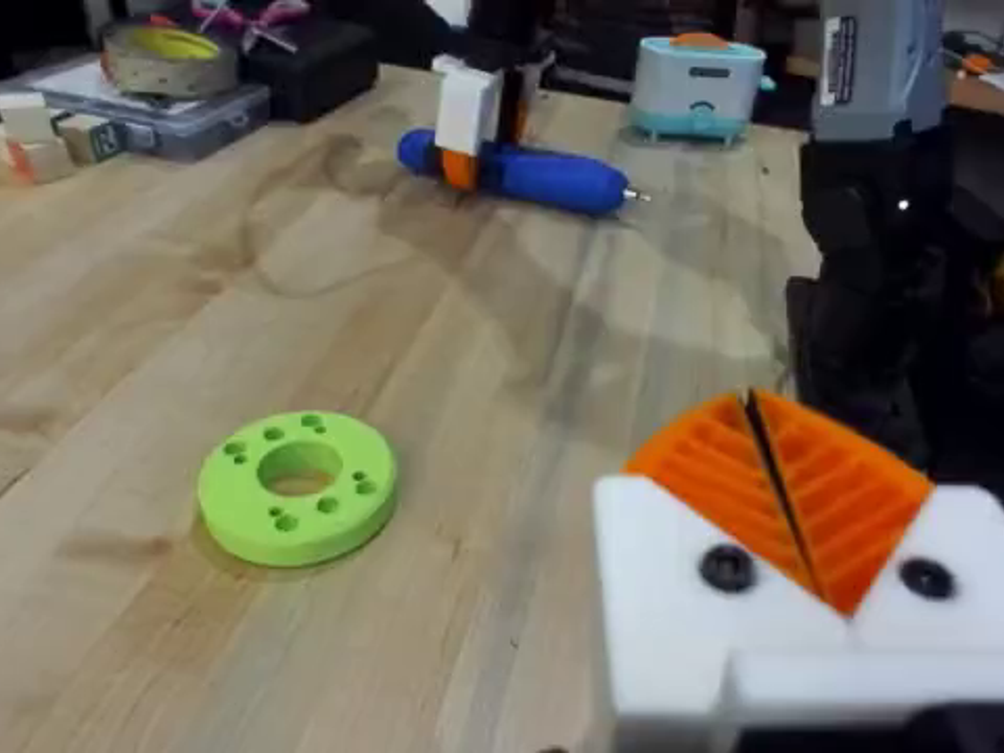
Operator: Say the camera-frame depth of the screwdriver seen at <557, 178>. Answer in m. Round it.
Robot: 0.63 metres
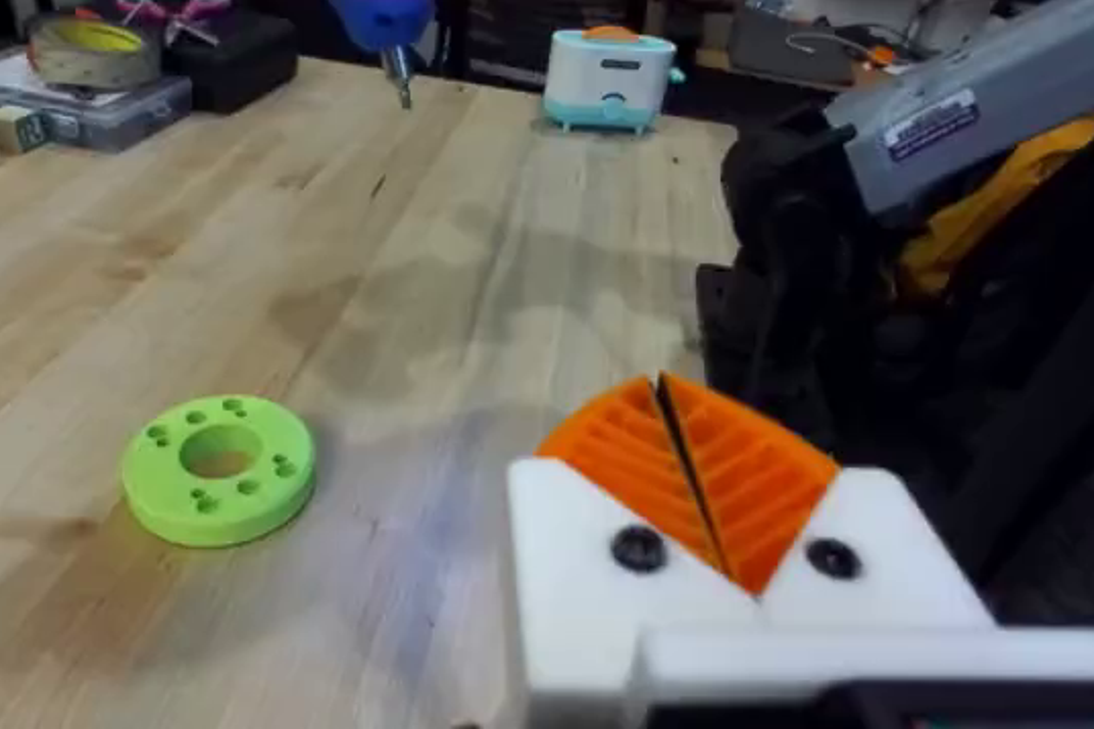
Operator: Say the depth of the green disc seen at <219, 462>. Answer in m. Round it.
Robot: 0.37 metres
